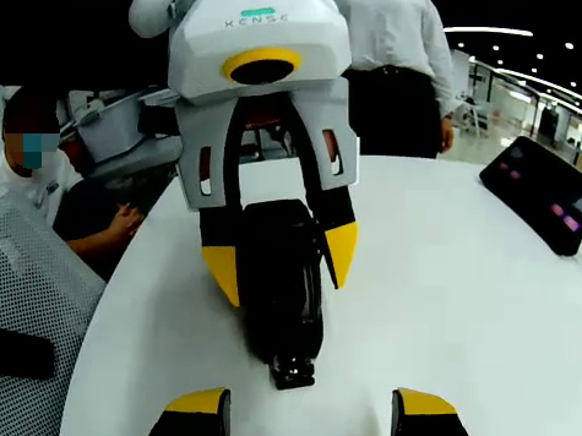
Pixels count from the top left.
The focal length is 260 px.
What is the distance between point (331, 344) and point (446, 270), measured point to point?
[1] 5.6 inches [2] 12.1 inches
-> [1] 5.6 inches
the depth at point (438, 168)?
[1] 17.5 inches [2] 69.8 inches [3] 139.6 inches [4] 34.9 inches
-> [1] 17.5 inches
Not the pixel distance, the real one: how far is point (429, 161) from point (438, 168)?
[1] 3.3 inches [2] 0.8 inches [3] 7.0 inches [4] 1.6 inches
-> [4] 1.6 inches
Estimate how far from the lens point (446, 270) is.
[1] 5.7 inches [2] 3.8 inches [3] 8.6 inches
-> [3] 8.6 inches
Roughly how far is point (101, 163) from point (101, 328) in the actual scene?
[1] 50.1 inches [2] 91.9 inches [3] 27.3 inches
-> [1] 50.1 inches
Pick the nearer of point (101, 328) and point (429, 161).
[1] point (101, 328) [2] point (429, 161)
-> [1] point (101, 328)
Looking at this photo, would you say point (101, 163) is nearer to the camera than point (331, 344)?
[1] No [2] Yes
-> [1] No
